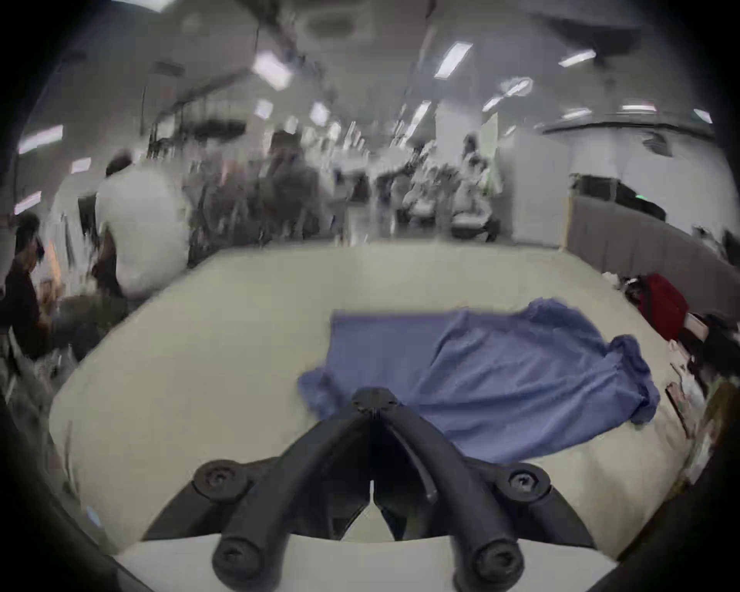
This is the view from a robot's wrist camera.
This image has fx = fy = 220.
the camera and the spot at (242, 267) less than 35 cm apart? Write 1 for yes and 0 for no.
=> 0
